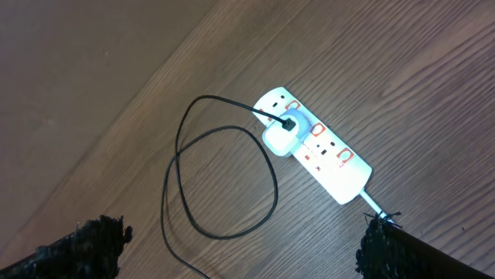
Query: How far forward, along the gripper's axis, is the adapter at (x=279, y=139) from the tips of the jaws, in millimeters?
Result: 255 millimeters along the approach axis.
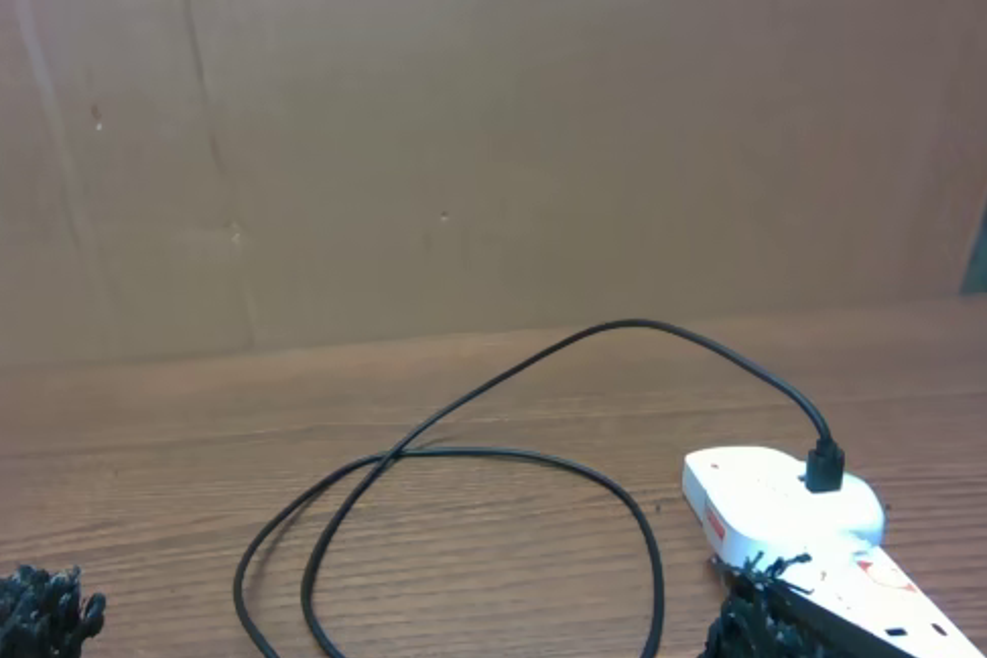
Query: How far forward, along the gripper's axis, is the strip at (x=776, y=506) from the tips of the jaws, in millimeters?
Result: 169 millimeters along the approach axis.
